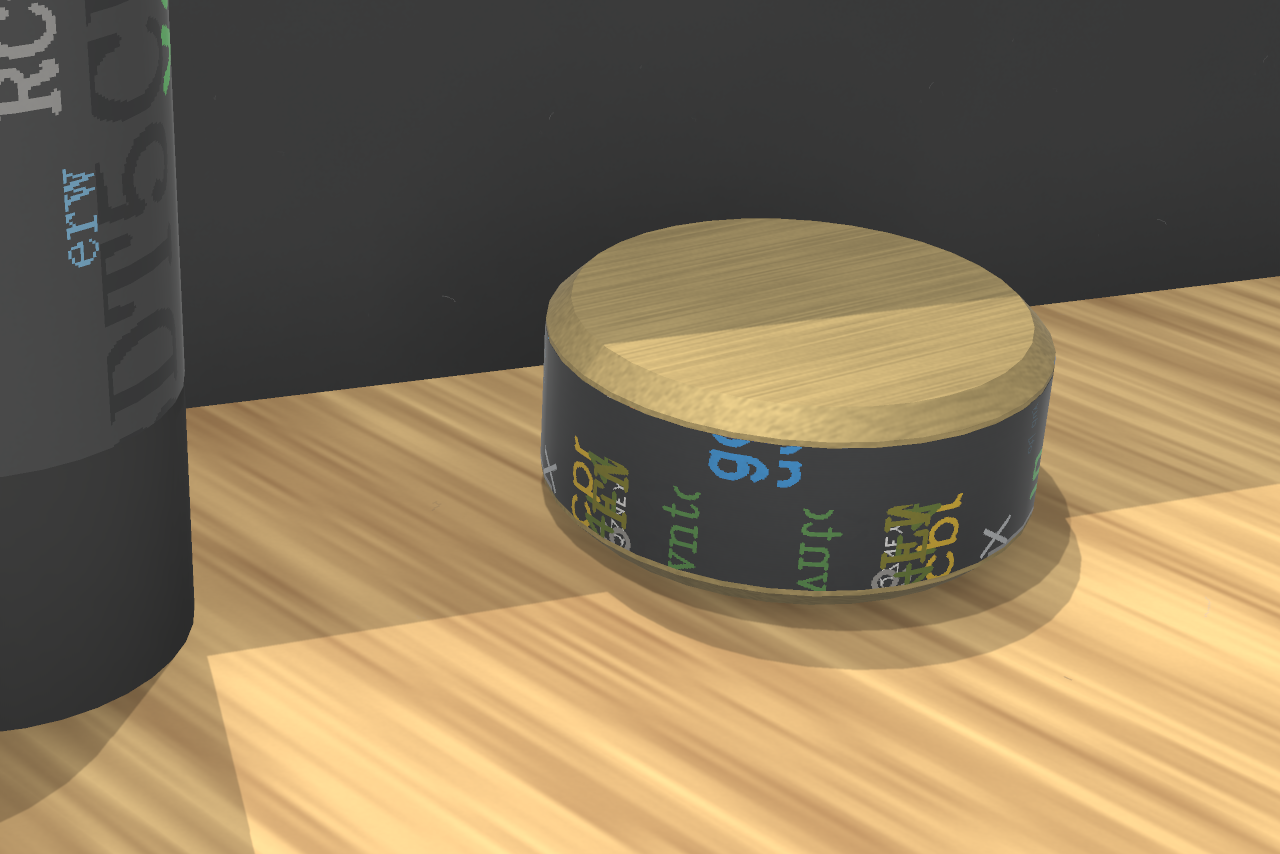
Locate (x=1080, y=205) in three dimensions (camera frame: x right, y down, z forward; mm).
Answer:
(90, -45, 457)

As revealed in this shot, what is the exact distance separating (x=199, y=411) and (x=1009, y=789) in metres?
0.168

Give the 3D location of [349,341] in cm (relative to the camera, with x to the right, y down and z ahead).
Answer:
(-5.3, -1.6, 40.8)

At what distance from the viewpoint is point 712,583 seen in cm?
34.8

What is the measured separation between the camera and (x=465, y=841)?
0.294 metres

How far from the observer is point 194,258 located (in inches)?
15.34

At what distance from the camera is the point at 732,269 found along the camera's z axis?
1.254ft

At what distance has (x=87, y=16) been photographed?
0.275m

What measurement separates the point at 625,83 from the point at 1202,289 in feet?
0.479

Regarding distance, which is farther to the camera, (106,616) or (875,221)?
(875,221)

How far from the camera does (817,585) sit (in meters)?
0.346

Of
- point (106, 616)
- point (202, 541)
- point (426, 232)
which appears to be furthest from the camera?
point (426, 232)

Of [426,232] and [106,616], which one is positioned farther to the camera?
[426,232]

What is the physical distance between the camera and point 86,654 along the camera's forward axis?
0.312 m

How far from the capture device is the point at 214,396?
40.3 centimetres

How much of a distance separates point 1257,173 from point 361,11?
20.0 centimetres

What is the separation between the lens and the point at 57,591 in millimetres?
305

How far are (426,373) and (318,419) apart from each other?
0.085 feet

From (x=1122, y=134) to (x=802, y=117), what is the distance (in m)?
0.074

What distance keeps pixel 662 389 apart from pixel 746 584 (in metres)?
0.033

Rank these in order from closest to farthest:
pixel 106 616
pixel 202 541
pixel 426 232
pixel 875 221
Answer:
pixel 106 616 < pixel 202 541 < pixel 426 232 < pixel 875 221

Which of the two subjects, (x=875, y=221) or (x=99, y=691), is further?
(x=875, y=221)

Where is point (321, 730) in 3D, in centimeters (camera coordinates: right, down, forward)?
(-4.5, 4.3, 31.5)
